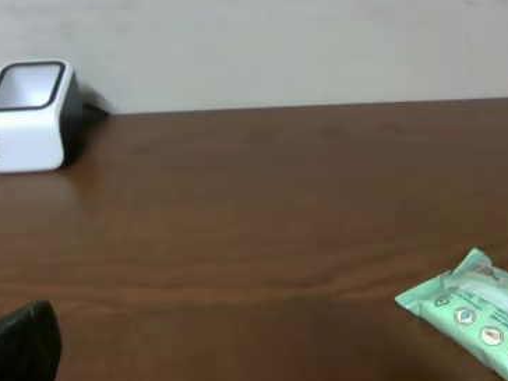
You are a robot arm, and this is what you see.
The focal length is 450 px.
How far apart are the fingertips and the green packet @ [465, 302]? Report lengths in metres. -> 0.231 metres
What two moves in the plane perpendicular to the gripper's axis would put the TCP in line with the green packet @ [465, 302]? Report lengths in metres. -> right 0.117 metres, down 0.124 metres
